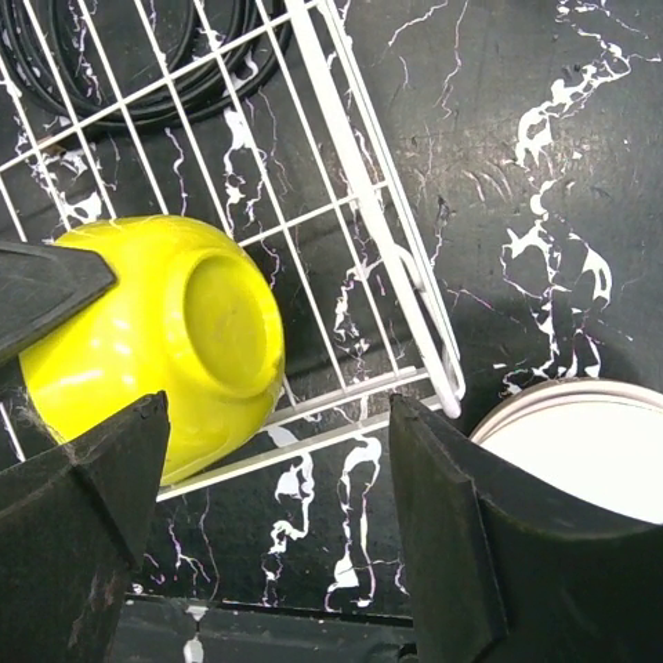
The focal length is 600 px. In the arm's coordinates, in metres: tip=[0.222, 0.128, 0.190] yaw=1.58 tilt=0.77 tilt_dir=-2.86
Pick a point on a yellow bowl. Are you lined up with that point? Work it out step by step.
Yellow bowl: at (180, 334)
Spot straight below the gripper: (369, 326)
Error right in the picture ≈ -0.045 m
Error up in the picture ≈ 0.011 m
Picture right, in the arm's axes = (cos(yaw), sin(yaw)) = (cos(1.58), sin(1.58)) = (-0.009, 1.000)
Picture up, in the arm's axes = (-sin(yaw), cos(yaw)) = (-1.000, -0.009)
Move = error right · picture right + error up · picture up = -0.045 · (-0.009, 1.000) + 0.011 · (-1.000, -0.009) = (-0.011, -0.045) m
Goal = tip + move = (0.222, 0.128) + (-0.011, -0.045) = (0.211, 0.083) m
Distance to move = √((-0.011)² + (-0.045)²) = 0.046 m
Lined up (within 0.02 m)? 0.046 ≥ 0.02, so no
